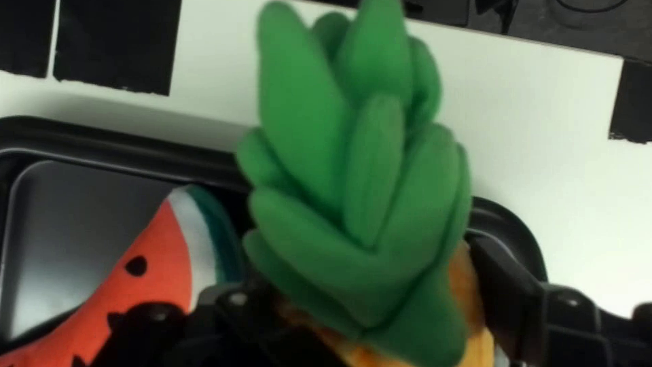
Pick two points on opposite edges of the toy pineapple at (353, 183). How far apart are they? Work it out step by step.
Real size ≈ 7.5 cm
Endpoints: (353, 17), (353, 340)
Size in the image = 340 − 17 = 323 px
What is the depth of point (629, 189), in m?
0.22
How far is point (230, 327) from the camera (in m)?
0.11
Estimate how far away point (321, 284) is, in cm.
11.3
